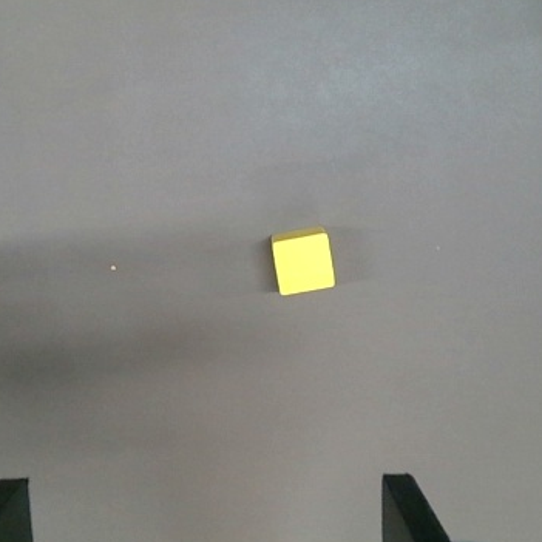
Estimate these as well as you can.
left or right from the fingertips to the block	right
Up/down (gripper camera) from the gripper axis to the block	up
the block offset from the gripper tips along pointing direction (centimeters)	37.2
